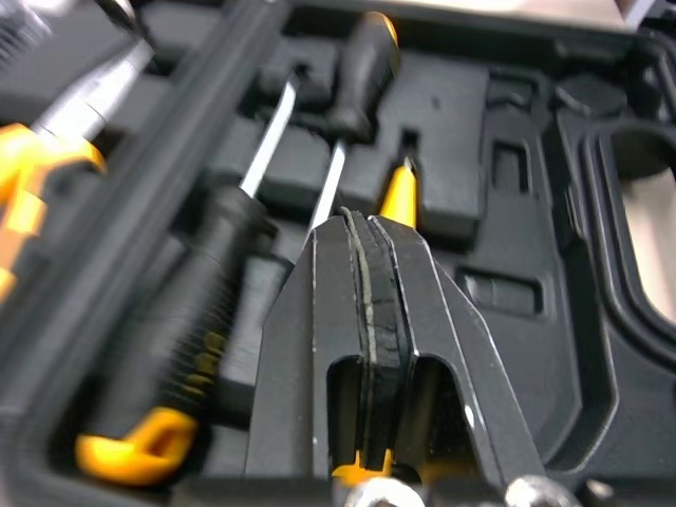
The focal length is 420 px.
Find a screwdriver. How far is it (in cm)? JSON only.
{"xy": [370, 60], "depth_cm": 18.8}
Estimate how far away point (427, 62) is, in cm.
20.5
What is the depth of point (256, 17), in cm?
20.5
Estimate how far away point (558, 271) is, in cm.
14.1
